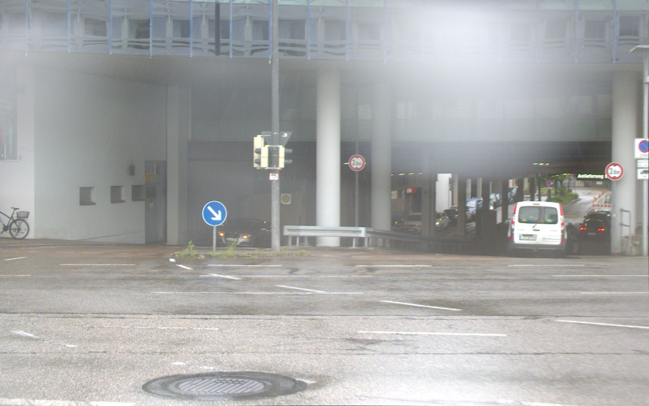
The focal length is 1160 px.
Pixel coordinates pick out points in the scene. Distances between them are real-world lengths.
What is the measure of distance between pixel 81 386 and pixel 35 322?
434 cm

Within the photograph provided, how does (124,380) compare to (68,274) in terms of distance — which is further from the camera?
(68,274)

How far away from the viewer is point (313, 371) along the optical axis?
367 inches

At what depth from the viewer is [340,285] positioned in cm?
1739

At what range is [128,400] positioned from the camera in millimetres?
8198

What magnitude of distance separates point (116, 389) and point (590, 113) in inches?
1508

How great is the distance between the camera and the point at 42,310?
46.2ft

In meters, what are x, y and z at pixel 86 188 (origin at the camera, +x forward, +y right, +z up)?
(41.19, -8.40, 0.36)

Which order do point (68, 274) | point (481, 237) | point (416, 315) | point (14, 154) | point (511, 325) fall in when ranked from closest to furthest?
point (511, 325)
point (416, 315)
point (68, 274)
point (14, 154)
point (481, 237)

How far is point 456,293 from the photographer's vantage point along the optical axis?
16.2m

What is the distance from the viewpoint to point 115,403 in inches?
320

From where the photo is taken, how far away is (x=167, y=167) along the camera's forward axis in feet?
157

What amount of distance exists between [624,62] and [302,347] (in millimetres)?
27949

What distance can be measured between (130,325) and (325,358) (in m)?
3.20

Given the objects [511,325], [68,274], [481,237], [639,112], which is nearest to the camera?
[511,325]

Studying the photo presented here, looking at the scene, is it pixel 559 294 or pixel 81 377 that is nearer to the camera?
pixel 81 377

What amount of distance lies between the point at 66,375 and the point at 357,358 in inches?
97.7

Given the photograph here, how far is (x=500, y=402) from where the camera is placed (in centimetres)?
814

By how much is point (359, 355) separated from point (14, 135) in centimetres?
2988

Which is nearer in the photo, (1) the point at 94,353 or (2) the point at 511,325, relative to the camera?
(1) the point at 94,353

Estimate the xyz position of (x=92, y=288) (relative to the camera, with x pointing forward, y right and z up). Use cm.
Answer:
(1689, -336, -129)

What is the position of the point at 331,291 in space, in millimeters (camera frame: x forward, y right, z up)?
(16396, 124, -1302)

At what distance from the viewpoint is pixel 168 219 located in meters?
48.0
